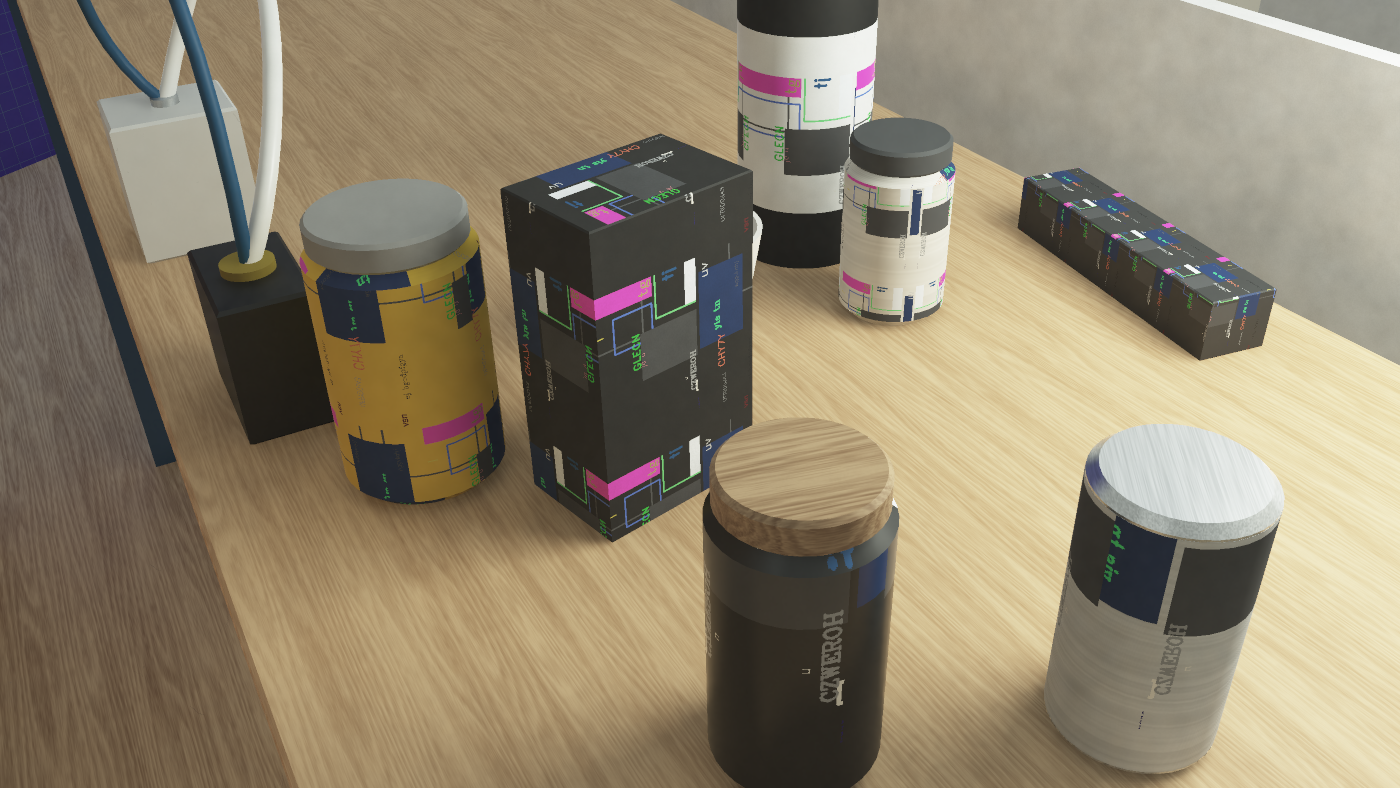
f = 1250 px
<question>Distance of the jar at (798, 602) from the lens?</question>
<answer>408 mm</answer>
<question>Depth-wise, the box at (1147, 264) or the surface at (385, 561): which comes first?</question>
<answer>the surface at (385, 561)</answer>
<question>By how much does the camera's distance to the surface at (27, 171) exceed its distance to the surface at (787, 81)?</question>
<answer>2511 mm</answer>
<question>What's the camera's distance to the surface at (639, 386)?</question>
<answer>566 mm</answer>
<question>What's the camera-distance offset of the surface at (487, 57) beyond the surface at (723, 222)?</question>
<answer>661 mm</answer>
<question>What's the distance from my viewpoint to the surface at (447, 691)?</question>
<answer>519 mm</answer>
<question>Measure how far the jar at (798, 602) and the surface at (787, 81) are from each other.</question>
<answer>442 mm</answer>
